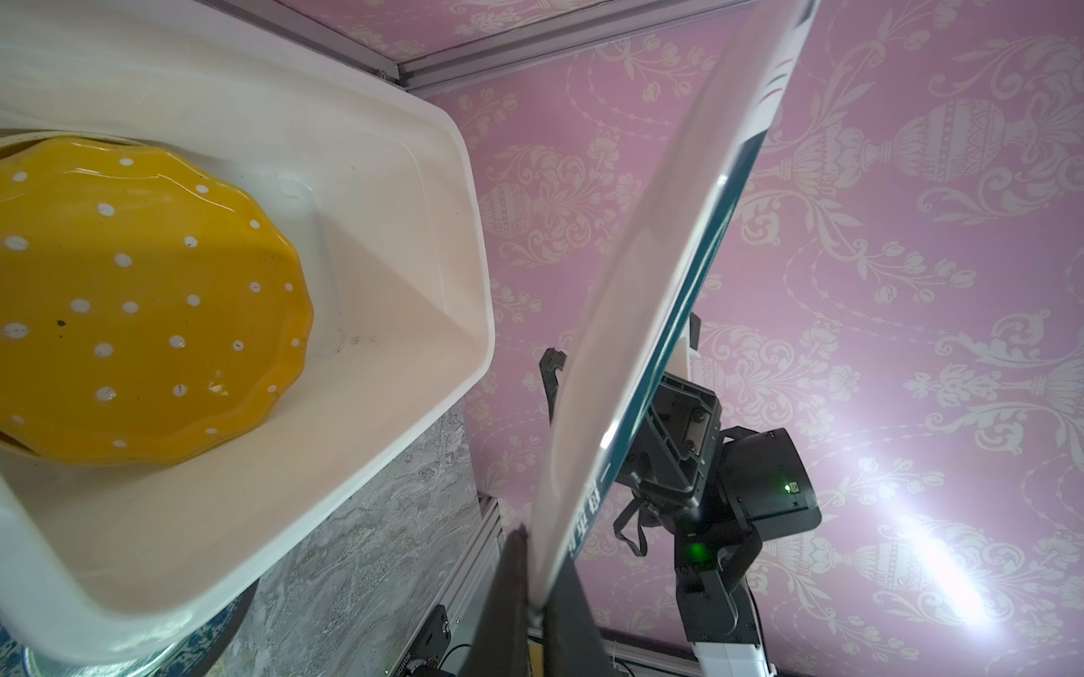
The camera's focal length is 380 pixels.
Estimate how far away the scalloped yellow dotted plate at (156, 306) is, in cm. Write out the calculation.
Physical size ≈ 19.8 cm
Edge pixels: (156, 147), (156, 462)
Size in the image = 462 - 147 = 315 px
Distance from the camera = focal length · physical size / size in the image = 380 · 19.8 / 315 = 23.9 cm
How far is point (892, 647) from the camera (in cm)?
61.2
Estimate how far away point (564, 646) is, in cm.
6.0
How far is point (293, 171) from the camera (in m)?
0.374
